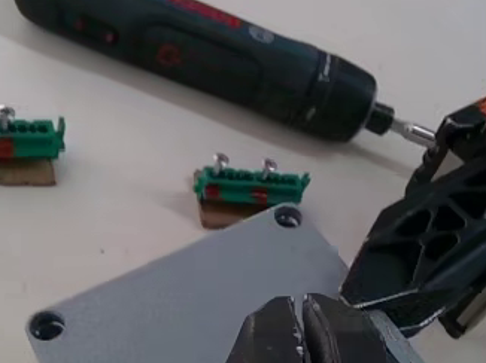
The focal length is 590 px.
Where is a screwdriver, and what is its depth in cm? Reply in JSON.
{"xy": [115, 12], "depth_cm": 25.0}
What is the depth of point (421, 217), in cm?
15.3
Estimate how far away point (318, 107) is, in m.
0.277
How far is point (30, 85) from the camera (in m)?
0.250
